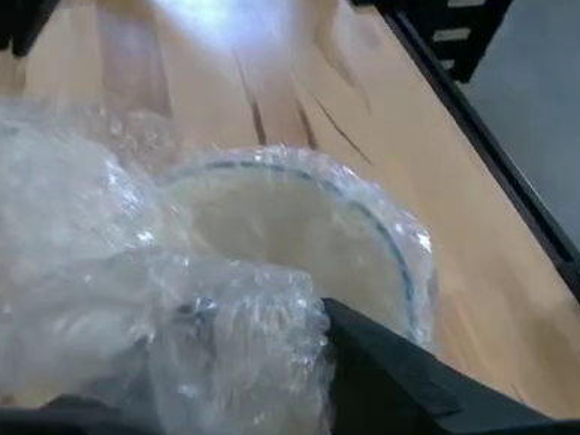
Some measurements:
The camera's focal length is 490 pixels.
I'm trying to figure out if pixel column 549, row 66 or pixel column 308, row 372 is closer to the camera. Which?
Pixel column 308, row 372.

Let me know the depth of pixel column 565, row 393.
24.0 cm.

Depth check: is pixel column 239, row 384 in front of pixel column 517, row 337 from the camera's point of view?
Yes.

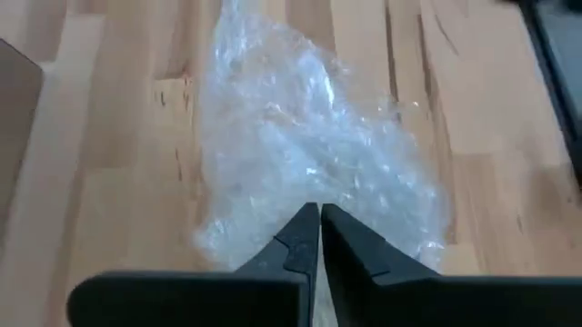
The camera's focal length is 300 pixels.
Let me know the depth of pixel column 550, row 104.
26.9 cm.

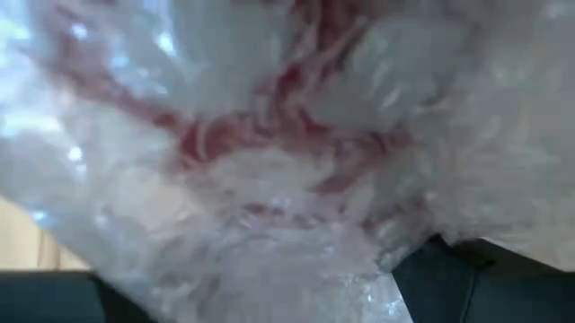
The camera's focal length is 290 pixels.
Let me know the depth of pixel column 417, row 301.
7.9 cm.

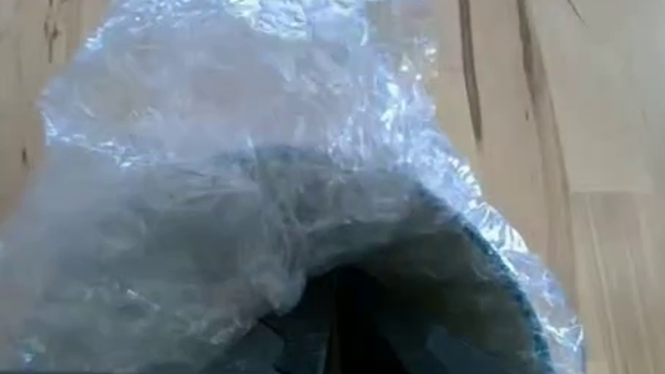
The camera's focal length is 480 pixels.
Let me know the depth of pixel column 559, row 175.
19.8 cm.

